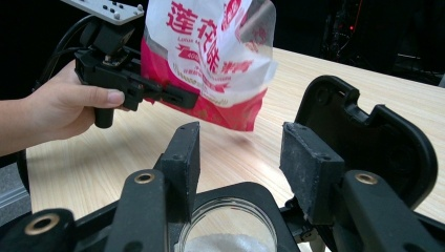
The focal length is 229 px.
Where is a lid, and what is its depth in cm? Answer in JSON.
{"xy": [367, 136], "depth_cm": 9.3}
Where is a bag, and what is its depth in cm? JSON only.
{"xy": [210, 58], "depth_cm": 21.6}
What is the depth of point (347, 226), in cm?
6.6
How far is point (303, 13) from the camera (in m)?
1.403
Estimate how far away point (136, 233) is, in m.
0.049
